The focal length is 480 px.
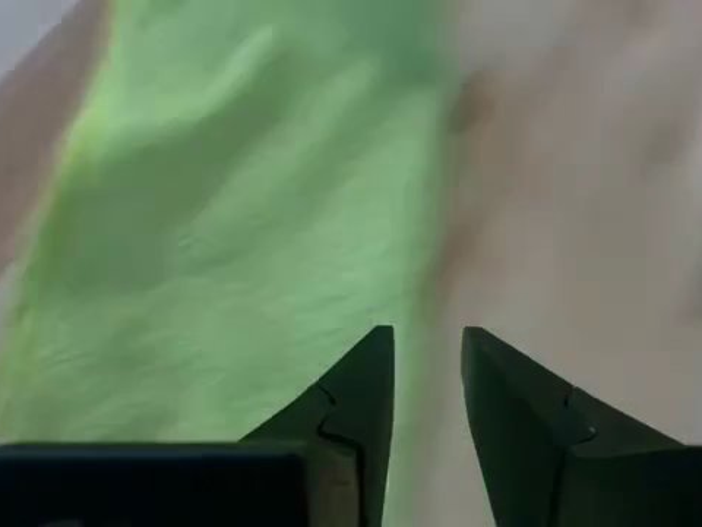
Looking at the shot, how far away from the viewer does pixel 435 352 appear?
0.190 meters

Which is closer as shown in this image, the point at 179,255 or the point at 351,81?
the point at 179,255

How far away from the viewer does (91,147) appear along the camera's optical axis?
181 millimetres

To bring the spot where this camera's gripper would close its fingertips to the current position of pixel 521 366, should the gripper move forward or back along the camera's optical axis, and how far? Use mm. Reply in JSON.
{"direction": "back", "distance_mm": 28}

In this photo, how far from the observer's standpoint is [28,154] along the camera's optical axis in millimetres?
177

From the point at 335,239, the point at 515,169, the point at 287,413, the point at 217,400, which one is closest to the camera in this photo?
the point at 287,413

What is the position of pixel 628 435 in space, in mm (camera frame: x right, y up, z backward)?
(35, -22, -57)

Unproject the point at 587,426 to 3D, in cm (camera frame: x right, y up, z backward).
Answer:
(3.1, -2.2, -6.0)

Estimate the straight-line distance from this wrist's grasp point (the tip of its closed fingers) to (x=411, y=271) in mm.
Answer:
88

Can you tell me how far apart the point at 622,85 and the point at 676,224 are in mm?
77

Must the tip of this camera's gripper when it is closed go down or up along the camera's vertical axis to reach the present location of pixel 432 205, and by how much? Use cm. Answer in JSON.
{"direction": "up", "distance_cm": 4.5}

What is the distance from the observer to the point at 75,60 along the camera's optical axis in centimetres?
18.6

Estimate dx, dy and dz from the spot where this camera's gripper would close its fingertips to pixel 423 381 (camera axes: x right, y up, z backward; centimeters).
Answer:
(0.9, -2.7, -7.8)

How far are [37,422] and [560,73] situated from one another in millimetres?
261

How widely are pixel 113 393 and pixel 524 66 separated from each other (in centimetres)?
22.3

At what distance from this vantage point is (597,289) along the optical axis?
0.685ft

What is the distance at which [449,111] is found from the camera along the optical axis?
21.2cm

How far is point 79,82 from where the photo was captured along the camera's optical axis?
0.185 m

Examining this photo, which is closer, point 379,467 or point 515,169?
point 379,467

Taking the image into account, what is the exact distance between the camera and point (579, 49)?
234mm

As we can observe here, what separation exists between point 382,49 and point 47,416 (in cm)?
19.1

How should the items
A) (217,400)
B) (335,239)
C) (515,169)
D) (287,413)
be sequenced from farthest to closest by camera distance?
(515,169) → (335,239) → (217,400) → (287,413)

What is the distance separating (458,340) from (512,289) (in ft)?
0.112

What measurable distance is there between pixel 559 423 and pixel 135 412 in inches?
5.75

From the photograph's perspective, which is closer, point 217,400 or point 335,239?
point 217,400

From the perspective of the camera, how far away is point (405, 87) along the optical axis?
0.211m

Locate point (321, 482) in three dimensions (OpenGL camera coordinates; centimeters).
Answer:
(-0.2, -1.7, -3.6)
